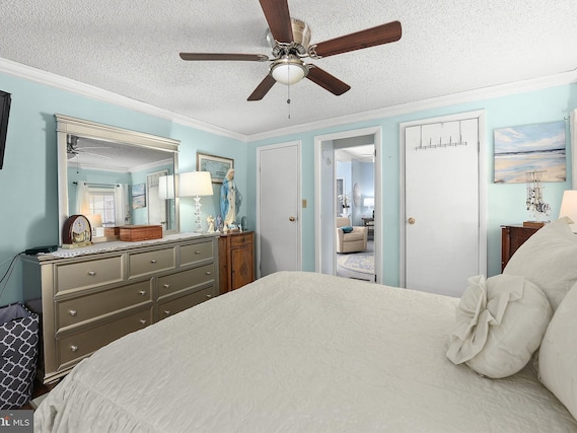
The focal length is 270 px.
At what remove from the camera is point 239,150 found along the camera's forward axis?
429 centimetres

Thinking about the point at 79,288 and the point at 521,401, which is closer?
the point at 521,401

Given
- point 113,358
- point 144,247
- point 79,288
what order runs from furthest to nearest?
point 144,247 > point 79,288 > point 113,358

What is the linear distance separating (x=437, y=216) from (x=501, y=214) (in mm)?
562

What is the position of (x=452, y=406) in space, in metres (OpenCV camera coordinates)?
(0.44, 0.51, 0.72)

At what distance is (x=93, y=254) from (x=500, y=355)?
99.9 inches

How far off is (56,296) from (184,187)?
1.65 meters

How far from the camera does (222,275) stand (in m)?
3.41

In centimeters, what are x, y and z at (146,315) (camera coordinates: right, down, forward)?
(-129, 90, 245)

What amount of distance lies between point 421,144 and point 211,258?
8.97ft

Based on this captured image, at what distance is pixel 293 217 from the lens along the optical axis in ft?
13.0

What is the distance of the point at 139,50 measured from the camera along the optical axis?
1964 millimetres

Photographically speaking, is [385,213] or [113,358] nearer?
[113,358]

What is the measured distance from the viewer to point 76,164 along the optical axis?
241cm

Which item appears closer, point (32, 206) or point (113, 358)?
point (113, 358)

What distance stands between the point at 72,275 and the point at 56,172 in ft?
3.23

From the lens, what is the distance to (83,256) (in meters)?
2.07

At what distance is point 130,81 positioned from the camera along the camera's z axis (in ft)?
8.00

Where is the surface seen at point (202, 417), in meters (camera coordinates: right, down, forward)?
(-0.23, 0.53, 0.71)

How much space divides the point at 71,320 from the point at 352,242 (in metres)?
5.66

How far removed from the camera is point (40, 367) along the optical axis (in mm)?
2012

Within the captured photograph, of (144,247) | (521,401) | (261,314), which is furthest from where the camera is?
(144,247)

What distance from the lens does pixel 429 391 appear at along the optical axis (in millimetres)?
778
